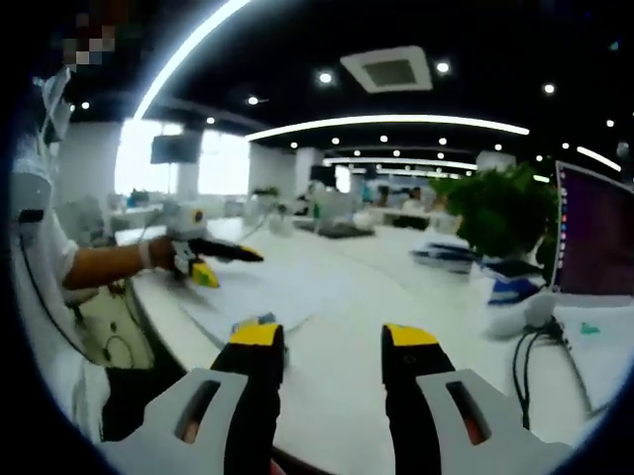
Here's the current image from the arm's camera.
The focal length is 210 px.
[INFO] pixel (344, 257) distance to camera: 1.8 feet
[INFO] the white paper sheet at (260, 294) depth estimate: 1.0 feet
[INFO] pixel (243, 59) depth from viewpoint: 6.9 feet
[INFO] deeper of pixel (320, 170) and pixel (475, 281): pixel (320, 170)
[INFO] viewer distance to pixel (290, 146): 19.8 feet
